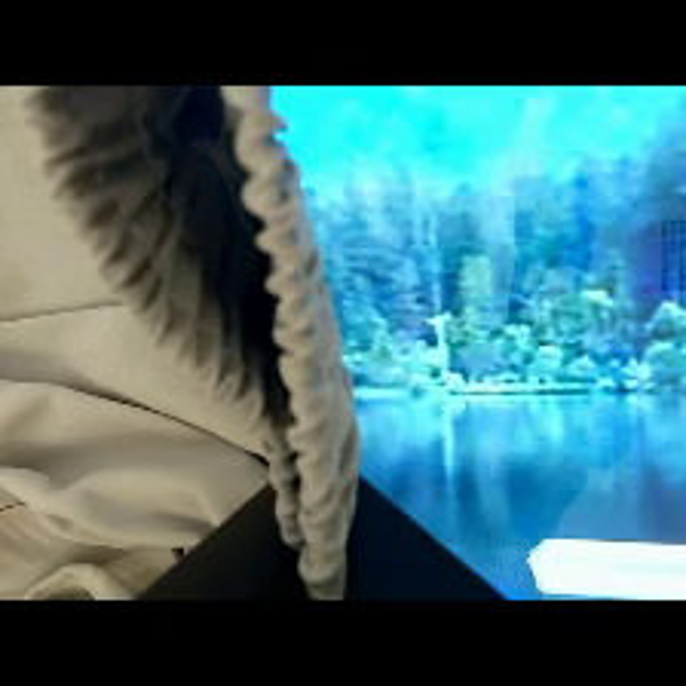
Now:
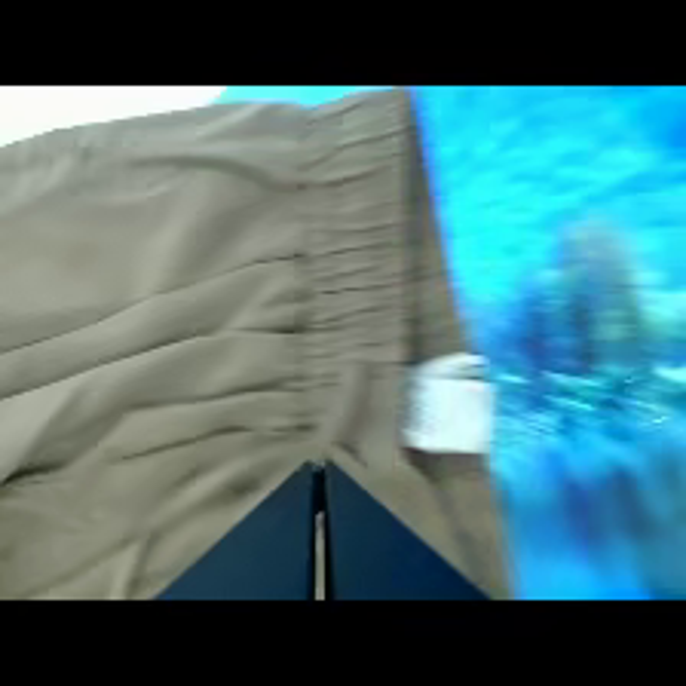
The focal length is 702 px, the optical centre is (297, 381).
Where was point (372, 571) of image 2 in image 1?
on the gripper
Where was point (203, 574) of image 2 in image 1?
on the gripper
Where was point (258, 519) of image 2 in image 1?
on the gripper
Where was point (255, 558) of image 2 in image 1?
on the gripper
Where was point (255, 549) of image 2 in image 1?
on the gripper
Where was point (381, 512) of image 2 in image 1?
on the gripper
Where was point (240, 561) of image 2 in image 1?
on the gripper
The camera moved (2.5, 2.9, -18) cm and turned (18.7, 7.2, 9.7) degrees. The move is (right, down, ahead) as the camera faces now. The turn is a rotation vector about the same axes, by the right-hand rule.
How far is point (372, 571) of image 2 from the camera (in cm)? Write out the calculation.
In image 1: it moves with the camera, so can't triangulate
Depth by eye ≈ 14.5 cm
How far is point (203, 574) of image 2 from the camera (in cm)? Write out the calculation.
In image 1: it moves with the camera, so can't triangulate
Depth by eye ≈ 12.9 cm
